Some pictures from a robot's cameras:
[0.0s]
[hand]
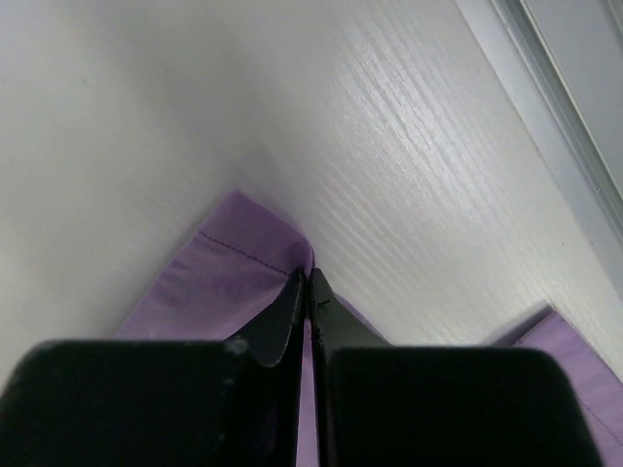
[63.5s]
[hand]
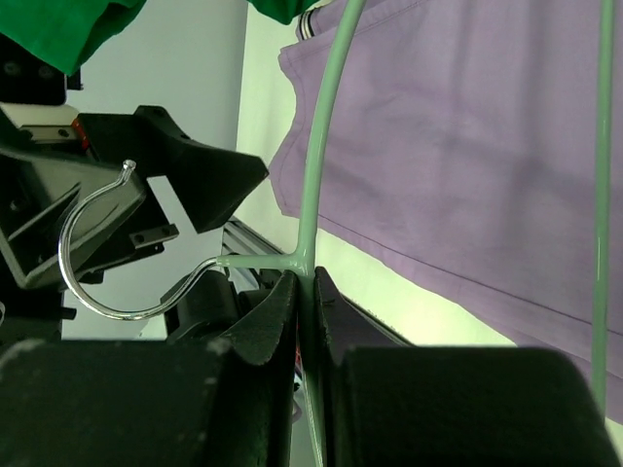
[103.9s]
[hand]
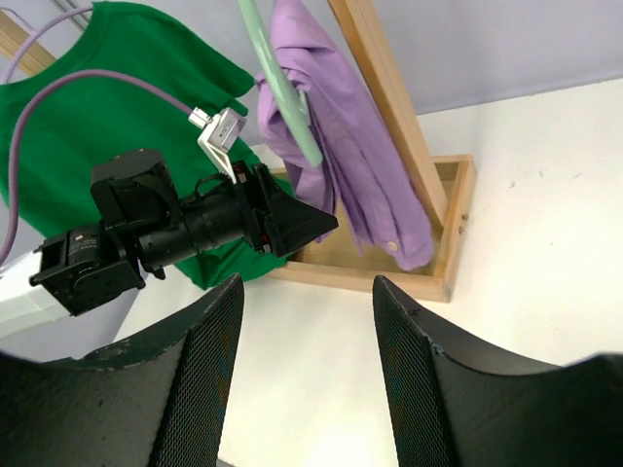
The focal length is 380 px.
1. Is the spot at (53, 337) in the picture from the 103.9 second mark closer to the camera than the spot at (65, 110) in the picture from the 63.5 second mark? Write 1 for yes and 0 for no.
0
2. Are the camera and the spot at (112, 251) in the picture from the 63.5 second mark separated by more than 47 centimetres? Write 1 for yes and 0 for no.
0
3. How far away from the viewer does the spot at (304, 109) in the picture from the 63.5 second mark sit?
40.1 centimetres
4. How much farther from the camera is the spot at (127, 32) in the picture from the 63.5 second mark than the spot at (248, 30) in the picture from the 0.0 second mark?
46.2 centimetres
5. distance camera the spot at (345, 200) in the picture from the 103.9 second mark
42.4 centimetres
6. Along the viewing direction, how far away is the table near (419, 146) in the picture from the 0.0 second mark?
13.3 centimetres
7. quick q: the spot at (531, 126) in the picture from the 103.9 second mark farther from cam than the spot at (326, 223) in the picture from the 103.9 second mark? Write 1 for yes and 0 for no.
1
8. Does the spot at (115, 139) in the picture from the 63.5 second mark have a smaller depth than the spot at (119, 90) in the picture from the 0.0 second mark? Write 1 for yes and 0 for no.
0
